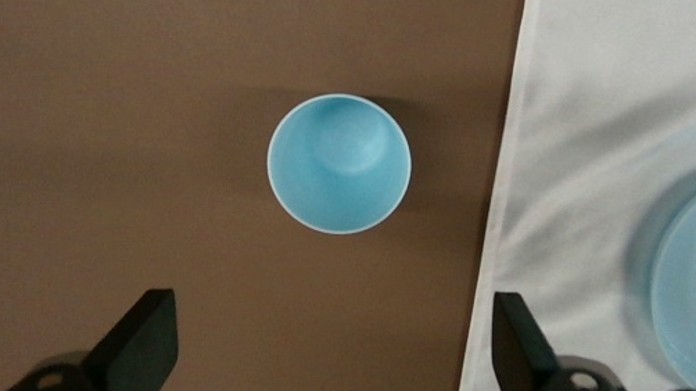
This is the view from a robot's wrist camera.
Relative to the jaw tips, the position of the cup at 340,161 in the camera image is higher.
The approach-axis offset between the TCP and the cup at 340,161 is 20.6 centimetres.
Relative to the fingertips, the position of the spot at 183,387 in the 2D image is lower.
